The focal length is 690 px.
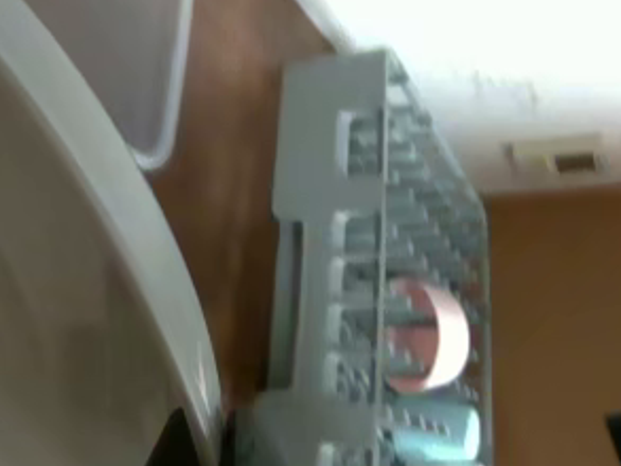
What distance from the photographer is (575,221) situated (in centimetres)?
124.6

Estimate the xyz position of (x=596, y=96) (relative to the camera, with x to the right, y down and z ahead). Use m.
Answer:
(0.361, -0.176, 0.922)

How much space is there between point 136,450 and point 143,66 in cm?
23.2

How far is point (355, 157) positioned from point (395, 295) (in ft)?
0.527

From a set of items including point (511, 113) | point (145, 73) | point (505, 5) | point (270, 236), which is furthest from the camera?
point (511, 113)

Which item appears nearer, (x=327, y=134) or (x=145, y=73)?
(x=145, y=73)

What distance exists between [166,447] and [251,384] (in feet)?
1.638

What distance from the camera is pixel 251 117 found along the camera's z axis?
592 mm

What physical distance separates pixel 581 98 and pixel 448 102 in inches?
6.47

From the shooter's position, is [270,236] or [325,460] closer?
[325,460]

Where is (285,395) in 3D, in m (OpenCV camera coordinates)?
(-0.022, 0.130, 0.562)

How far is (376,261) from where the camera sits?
0.576m

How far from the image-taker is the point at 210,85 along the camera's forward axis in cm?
53.4

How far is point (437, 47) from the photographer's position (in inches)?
31.61

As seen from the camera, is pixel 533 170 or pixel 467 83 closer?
pixel 467 83

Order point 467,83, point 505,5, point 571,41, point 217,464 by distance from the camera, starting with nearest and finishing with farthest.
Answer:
point 217,464 < point 505,5 < point 571,41 < point 467,83

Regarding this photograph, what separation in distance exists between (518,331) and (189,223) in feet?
2.841

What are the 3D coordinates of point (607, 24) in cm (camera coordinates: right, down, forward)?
(30.9, -22.0, 75.5)

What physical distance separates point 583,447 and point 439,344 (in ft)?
1.931

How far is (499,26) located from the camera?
2.487 ft

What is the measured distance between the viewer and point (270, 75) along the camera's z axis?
632mm

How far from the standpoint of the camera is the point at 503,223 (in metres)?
1.288

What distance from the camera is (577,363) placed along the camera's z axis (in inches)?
46.53
